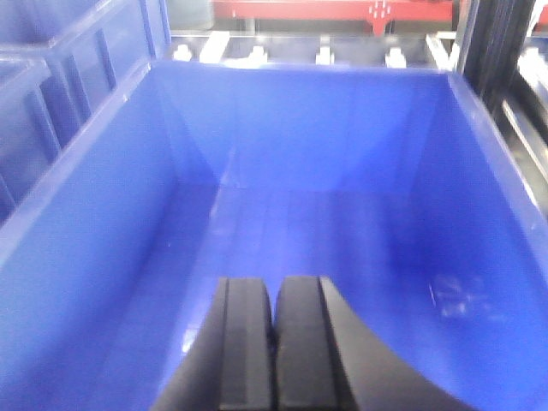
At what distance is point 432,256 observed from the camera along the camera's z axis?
0.459 metres

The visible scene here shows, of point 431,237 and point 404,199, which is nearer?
point 431,237

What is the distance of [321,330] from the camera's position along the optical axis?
9.4 centimetres

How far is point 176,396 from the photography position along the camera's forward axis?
0.071 m

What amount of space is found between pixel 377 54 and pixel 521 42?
0.280 meters

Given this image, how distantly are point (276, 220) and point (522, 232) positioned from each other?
0.290 m

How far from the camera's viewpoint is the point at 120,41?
2.291 feet

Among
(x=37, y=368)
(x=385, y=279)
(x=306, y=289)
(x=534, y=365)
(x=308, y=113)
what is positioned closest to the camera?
(x=306, y=289)

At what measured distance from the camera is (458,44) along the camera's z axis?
75.6cm

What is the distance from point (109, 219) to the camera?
1.261 ft

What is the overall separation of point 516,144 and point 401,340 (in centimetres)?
46.4

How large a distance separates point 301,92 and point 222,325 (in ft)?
1.398

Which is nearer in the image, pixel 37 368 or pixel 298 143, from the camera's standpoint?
pixel 37 368

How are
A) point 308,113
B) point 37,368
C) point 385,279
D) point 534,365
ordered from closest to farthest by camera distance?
point 534,365
point 37,368
point 385,279
point 308,113

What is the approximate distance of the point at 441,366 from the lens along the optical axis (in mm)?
376

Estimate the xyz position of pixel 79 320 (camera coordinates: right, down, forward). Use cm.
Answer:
(-15.4, 10.2, 34.0)

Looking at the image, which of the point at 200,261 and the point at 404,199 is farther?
the point at 404,199

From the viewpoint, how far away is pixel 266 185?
0.570m

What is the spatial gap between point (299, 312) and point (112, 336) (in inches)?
13.75

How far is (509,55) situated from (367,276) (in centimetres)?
56.0

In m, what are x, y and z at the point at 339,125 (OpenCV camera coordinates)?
(0.079, -0.080, 0.514)

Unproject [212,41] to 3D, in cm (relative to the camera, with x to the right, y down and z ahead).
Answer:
(-13.9, -33.9, 96.5)

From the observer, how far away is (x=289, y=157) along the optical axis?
544 millimetres
